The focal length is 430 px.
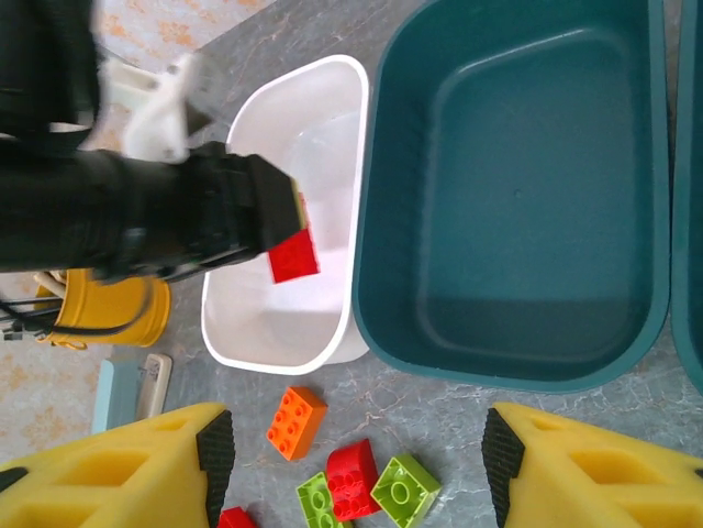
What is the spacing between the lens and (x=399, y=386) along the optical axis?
1.024 ft

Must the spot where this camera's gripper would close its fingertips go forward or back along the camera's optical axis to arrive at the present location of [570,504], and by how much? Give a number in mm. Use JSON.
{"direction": "back", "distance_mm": 35}

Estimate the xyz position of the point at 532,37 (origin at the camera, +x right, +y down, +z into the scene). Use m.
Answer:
(0.122, -0.153, 0.294)

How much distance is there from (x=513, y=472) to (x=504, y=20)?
295 millimetres

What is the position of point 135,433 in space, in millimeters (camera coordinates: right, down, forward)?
(-38, 30, 73)

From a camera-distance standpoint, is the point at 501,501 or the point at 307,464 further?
the point at 307,464

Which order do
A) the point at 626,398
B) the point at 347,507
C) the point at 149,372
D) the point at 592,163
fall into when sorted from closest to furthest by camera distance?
the point at 626,398 → the point at 592,163 → the point at 347,507 → the point at 149,372

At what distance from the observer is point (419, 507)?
0.852ft

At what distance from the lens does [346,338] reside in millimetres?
280

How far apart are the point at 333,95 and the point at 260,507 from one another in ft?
1.181

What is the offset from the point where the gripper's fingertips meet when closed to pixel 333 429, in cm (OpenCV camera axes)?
(-1.8, 9.8, 24.5)

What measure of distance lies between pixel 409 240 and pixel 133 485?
26.8 cm

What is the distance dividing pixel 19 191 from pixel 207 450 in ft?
0.466

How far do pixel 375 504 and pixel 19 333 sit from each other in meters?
0.417

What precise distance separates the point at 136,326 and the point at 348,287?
33.7 cm

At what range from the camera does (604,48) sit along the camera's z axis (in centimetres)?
27.0

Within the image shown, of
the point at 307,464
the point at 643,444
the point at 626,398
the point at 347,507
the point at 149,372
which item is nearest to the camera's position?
the point at 643,444

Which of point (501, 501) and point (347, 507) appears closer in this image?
point (501, 501)

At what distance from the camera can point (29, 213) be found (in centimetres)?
16.3

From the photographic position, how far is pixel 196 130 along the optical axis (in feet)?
0.839

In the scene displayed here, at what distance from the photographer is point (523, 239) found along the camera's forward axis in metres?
0.277

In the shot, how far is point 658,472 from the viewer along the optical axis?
0.062 meters

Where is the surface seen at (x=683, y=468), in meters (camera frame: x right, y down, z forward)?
(0.049, 0.031, 0.063)

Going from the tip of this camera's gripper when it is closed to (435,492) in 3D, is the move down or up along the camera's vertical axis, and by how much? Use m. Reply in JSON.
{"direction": "down", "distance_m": 0.110}

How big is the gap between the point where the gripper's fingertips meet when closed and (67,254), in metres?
0.158

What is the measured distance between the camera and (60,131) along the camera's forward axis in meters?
0.169

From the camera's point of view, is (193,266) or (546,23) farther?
(546,23)
